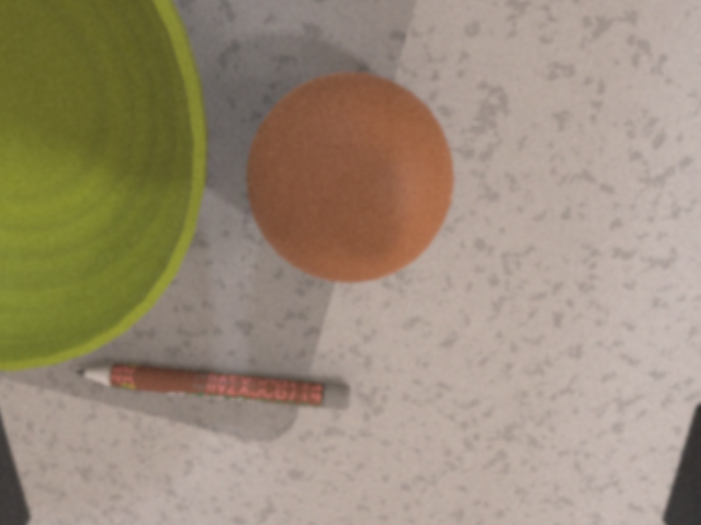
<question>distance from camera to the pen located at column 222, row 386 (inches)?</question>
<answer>9.6</answer>
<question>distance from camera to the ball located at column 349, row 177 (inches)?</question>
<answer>6.3</answer>
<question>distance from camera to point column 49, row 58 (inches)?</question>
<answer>8.0</answer>
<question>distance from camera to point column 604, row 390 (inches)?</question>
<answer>9.7</answer>
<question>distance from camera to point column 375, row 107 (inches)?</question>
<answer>6.5</answer>
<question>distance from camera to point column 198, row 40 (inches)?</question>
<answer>8.0</answer>
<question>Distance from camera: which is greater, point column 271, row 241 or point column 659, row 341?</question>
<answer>point column 659, row 341</answer>
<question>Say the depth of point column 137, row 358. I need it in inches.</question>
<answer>9.9</answer>
